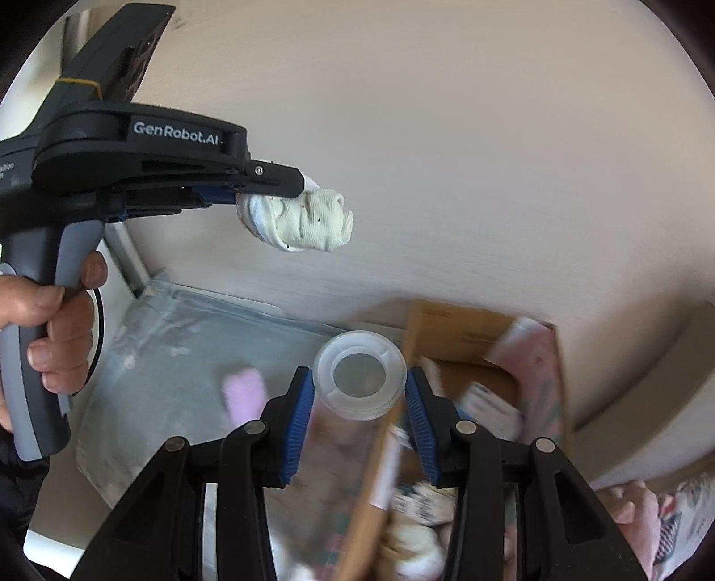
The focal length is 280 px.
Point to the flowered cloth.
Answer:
(540, 386)

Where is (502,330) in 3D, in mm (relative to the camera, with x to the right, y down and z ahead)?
(196, 44, 327)

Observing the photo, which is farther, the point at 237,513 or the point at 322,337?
the point at 322,337

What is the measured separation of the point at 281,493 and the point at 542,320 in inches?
15.51

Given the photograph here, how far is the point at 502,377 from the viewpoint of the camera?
36.0 cm

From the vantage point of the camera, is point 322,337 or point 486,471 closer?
point 486,471

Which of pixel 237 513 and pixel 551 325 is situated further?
pixel 551 325

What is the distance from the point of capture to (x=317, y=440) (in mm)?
307

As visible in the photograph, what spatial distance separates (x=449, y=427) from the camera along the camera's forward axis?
0.078 m

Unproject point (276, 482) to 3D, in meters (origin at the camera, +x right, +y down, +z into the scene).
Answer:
(-0.023, 0.053, 0.064)

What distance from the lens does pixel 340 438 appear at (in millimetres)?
313

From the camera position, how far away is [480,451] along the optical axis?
6.2 cm

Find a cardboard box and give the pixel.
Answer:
(451, 326)

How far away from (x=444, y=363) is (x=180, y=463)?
0.369m

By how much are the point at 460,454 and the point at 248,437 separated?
6.4cm

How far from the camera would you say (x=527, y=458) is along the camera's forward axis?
60 millimetres

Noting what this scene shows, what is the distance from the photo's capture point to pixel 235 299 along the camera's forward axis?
0.439 metres

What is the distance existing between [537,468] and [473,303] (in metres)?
0.302

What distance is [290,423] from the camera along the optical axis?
82 millimetres
